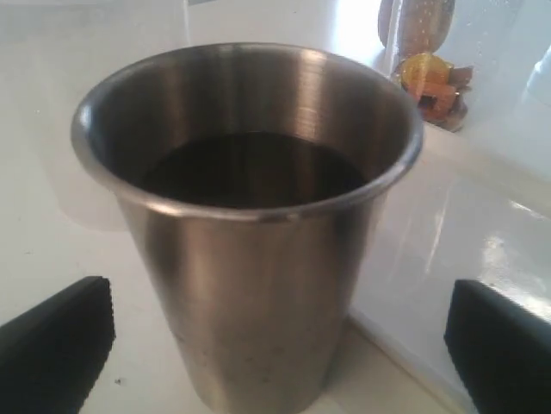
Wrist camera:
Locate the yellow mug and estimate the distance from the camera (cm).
not in this picture
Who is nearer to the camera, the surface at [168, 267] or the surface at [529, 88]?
the surface at [168, 267]
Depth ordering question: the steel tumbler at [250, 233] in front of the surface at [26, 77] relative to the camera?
yes
